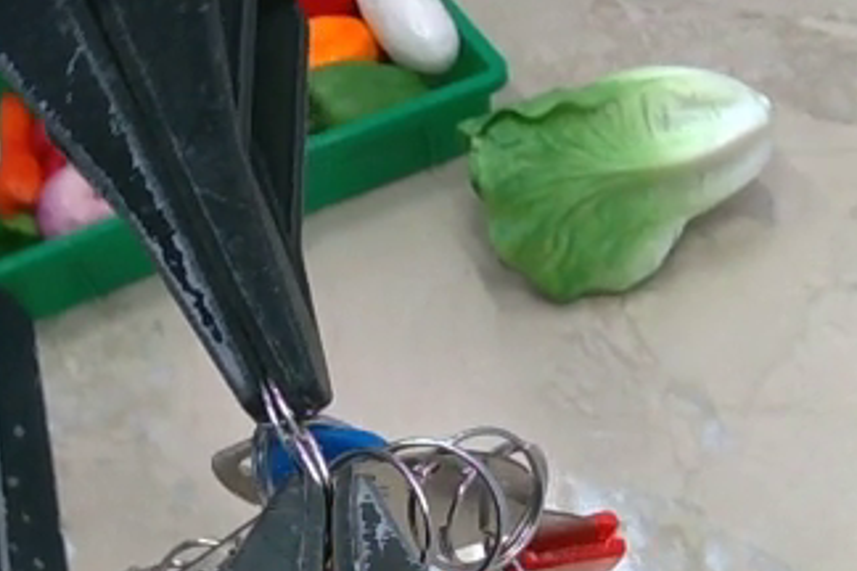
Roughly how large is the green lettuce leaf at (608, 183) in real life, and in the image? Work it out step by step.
Actual size ≈ 16.3 cm
Endpoints: (488, 222), (765, 134)
Apparent size = √((765 - 488)² + (222 - 134)²) = 291 px
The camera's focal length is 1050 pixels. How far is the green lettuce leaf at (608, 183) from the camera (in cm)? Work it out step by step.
Depth = focal length × actual size / apparent size = 1050 × 16.3 / 291 = 58.8 cm
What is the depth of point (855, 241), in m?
0.60
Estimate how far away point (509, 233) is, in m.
0.60
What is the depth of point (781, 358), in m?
0.56
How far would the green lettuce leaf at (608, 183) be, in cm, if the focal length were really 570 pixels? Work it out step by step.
Depth = focal length × actual size / apparent size = 570 × 16.3 / 291 = 31.9 cm
